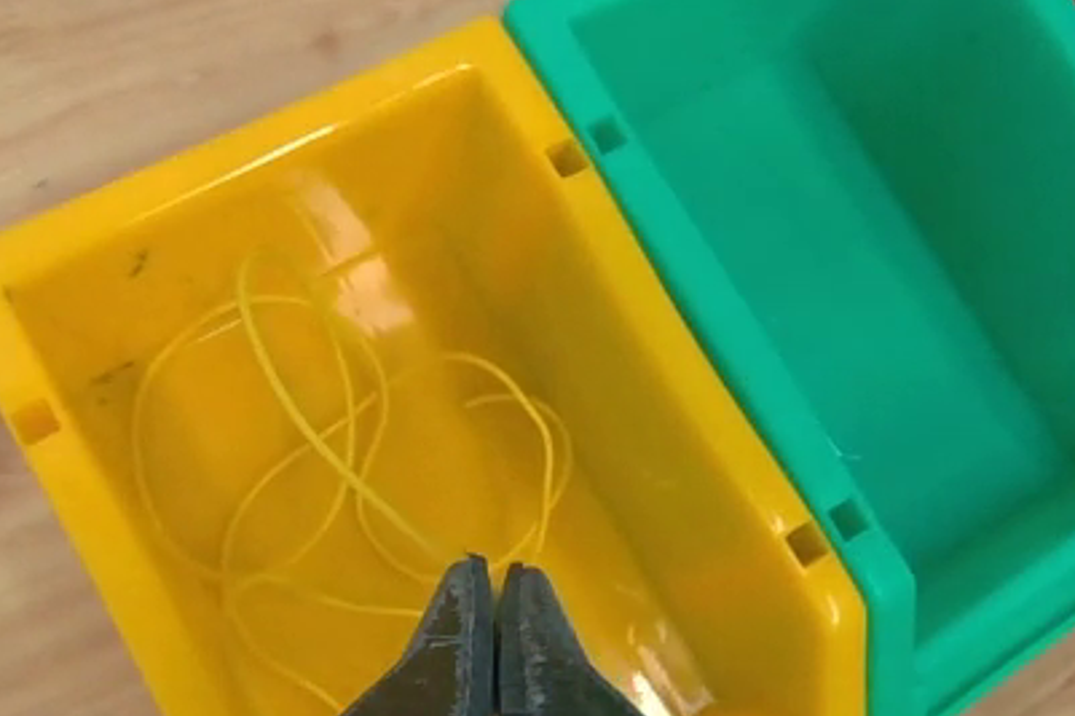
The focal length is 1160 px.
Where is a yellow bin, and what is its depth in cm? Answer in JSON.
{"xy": [333, 349], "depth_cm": 29.0}
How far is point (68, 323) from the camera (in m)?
0.23
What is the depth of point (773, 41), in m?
0.31
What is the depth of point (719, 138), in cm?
32.2
